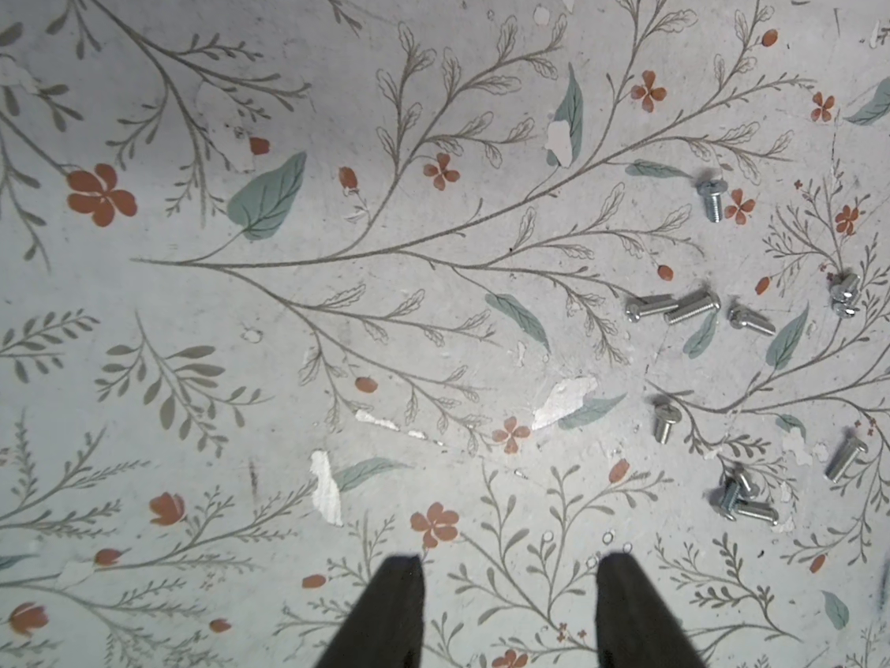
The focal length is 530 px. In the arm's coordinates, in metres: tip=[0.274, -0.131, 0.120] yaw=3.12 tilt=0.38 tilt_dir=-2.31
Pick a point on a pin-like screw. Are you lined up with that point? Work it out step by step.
Pin-like screw: at (668, 415)
Spot straight below the gripper: (443, 366)
Error right in the image ≈ 0.093 m
Error up in the image ≈ -0.025 m
Image right, in the arm's axes = (cos(yaw), sin(yaw)) = (cos(3.12), sin(3.12)) = (-1.000, 0.022)
Image up, in the arm's axes = (-sin(yaw), cos(yaw)) = (-0.022, -1.000)
Move = error right × image right + error up × image up = 0.093 × (-1.000, 0.022) + (-0.025) × (-0.022, -1.000) = (-0.092, 0.027) m
Goal = tip + move = (0.274, -0.131) + (-0.092, 0.027) = (0.182, -0.104) m
Distance to move = √((-0.092)² + 0.027²) = 0.096 m
Lined up (within 0.02 m)? 0.096 ≥ 0.02, so no
